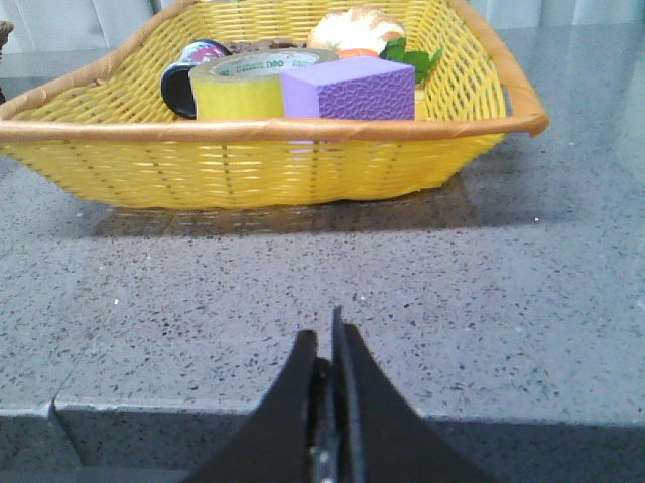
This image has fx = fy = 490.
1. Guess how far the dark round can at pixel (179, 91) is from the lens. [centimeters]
41.1 centimeters
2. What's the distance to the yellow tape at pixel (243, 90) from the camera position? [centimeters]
32.2 centimeters
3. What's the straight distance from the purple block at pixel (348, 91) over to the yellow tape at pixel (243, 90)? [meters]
0.088 meters
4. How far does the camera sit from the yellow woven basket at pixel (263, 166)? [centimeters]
26.3 centimeters
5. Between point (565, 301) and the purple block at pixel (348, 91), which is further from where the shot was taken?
the purple block at pixel (348, 91)
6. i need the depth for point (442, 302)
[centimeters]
22.1 centimeters
